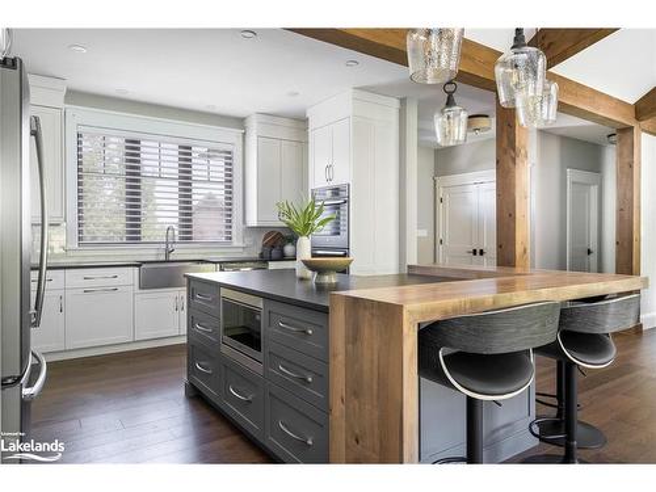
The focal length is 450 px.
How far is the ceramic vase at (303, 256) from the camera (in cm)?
275.4
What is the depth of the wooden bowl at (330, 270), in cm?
241.8
